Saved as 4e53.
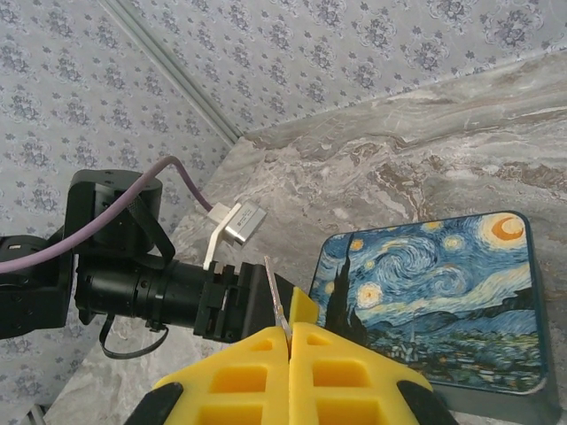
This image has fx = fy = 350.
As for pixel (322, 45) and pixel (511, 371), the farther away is pixel (322, 45).
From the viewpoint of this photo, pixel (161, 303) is 0.270 meters away.
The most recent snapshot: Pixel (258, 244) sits 0.547 meters from the camera.
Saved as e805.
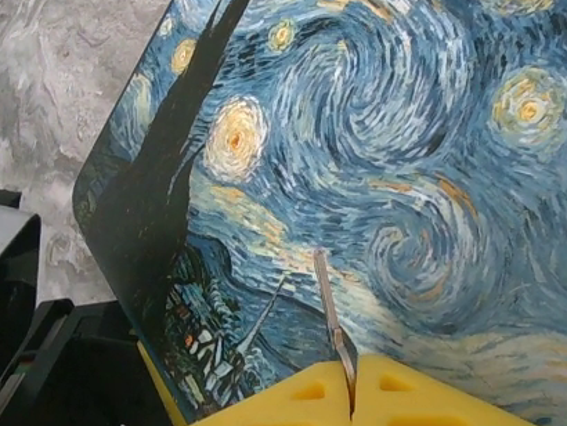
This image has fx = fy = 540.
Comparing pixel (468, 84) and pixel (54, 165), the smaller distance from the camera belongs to pixel (468, 84).
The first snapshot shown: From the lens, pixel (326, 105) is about 0.721 meters away.
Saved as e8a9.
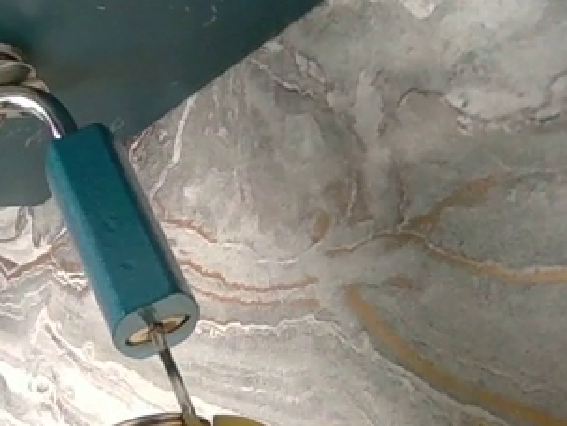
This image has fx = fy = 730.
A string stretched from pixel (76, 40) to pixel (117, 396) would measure 0.092 meters.
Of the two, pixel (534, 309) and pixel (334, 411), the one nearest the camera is pixel (534, 309).
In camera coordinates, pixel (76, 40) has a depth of 0.106 meters.
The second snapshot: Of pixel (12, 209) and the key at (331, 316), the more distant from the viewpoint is pixel (12, 209).
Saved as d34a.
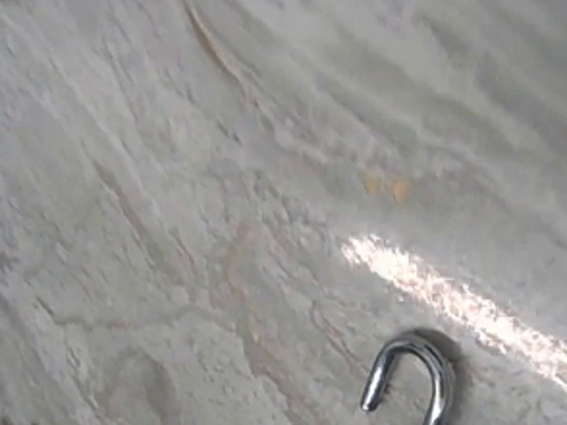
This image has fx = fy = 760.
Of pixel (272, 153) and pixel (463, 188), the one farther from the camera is pixel (272, 153).
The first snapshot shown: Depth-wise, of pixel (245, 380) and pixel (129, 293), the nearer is pixel (245, 380).
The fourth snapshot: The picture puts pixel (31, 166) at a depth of 0.249 meters.
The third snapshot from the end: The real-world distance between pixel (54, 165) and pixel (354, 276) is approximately 0.318 meters.
